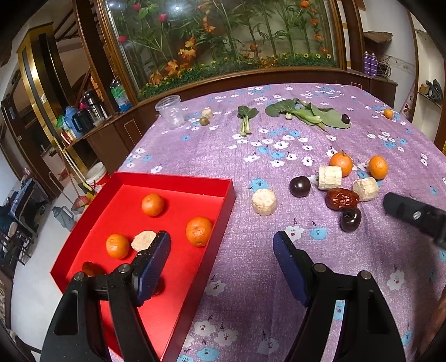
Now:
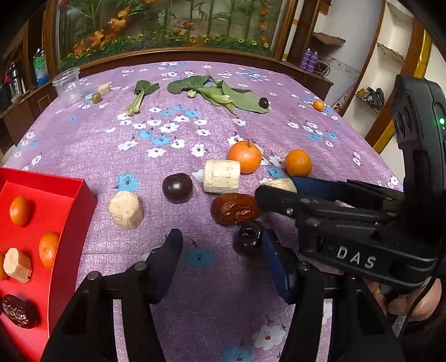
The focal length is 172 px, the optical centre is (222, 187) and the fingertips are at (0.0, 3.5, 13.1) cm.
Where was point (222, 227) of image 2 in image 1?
[332, 212]
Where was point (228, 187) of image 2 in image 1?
[335, 183]
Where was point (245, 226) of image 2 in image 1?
[346, 210]
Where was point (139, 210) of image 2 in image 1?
[275, 202]
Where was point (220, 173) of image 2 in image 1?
[330, 174]
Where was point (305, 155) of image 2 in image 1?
[383, 160]
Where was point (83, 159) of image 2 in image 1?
[213, 169]
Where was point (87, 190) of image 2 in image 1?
[232, 188]
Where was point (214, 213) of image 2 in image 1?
[327, 202]
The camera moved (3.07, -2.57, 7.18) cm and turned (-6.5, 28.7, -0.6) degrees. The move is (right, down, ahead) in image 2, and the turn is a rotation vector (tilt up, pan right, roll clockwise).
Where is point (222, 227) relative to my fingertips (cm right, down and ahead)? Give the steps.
In image 1: (332, 212)
Lens distortion: too large to triangulate
Depth by eye ≈ 14.5 cm
Right of the camera = (x - centre x) · depth / focal length = (222 - 222) · 14.5 / 172 = 0.0 cm
Down from the camera = (y - centre y) · depth / focal length = (227 - 187) · 14.5 / 172 = 3.4 cm
From the fingertips = (right, down, depth) - fingertips = (0.0, 3.4, 14.5) - (0.0, 3.5, 13.1) = (0.0, -0.1, 1.4) cm
Would the fingertips close on that exact spot? maybe
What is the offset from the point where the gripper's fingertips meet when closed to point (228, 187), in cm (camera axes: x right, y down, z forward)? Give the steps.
In image 1: (335, 183)
Lens distortion: large, but it has little effect on this depth
Without the rotation = (335, 183) rotated by (6.5, -28.7, 0.6) degrees = (236, 166)
Disparity in y = 166 - 187 = -21 px
Pixels from centre = 166 - 187 = -21 px
Depth = (focal length · move down - pixels from centre · move ahead) / disparity = (172 · (-2.57) - (-21) · 7.18) / (-21) = (-442.04 - (-150.78)) / (-21) = -291.26 / (-21) = 13.9 cm
Right of the camera = (x - centre x) · depth / focal length = (228 - 222) · 13.9 / 172 = 0.5 cm
Down from the camera = (y - centre y) · depth / focal length = (187 - 187) · 13.9 / 172 = 0.0 cm
From the fingertips = (right, down, depth) - fingertips = (0.5, 0.0, 13.9) - (0.0, 3.5, 13.1) = (0.5, -3.5, 0.8) cm
Would the fingertips close on that exact spot? no
